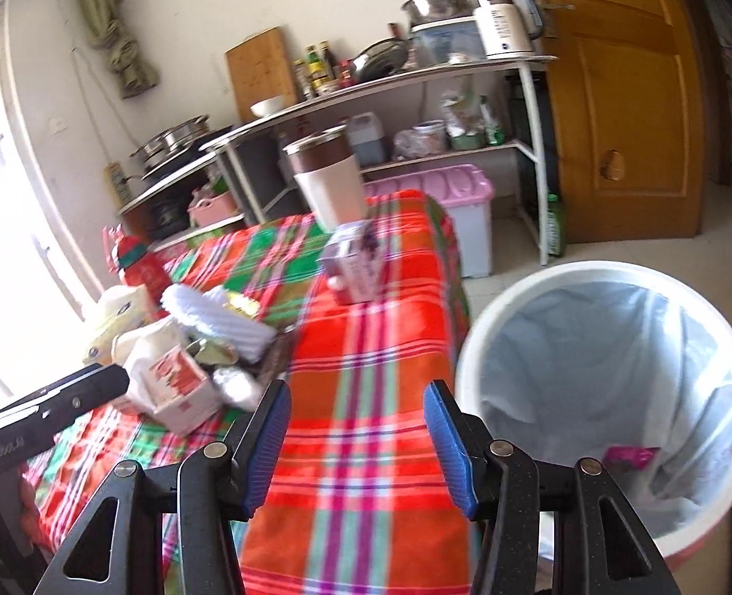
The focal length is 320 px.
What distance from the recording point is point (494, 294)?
3.280ft

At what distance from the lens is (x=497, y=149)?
3.463 ft

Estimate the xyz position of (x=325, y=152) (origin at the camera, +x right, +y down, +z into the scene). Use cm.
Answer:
(-5.0, -18.3, 36.9)

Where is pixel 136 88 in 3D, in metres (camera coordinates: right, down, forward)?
(-1.200, -1.140, 1.082)

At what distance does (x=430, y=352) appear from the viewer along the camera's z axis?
0.217 m

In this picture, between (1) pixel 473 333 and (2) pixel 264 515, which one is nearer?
(2) pixel 264 515

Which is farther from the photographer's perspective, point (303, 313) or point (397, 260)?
point (397, 260)

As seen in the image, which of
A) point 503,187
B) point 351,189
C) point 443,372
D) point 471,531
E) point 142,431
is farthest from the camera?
point 503,187

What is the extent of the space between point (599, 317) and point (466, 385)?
0.164 meters

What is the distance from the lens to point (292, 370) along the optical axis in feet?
0.794

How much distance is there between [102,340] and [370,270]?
0.364 m

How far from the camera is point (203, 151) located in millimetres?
1012

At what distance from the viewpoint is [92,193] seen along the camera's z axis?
989 millimetres

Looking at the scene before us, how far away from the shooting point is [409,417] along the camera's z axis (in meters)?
0.182

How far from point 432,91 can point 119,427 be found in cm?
143.6

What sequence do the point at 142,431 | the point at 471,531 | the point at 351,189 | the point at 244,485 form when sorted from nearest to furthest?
the point at 244,485 → the point at 471,531 → the point at 142,431 → the point at 351,189

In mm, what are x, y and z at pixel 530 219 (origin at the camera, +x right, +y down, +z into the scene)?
(685, -329, 1177)

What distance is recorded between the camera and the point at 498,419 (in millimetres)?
204

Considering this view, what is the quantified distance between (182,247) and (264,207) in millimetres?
507

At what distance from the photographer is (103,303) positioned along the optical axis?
0.340 m

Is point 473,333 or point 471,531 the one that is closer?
point 471,531

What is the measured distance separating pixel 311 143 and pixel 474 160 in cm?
106.7

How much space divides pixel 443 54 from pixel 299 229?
917 mm
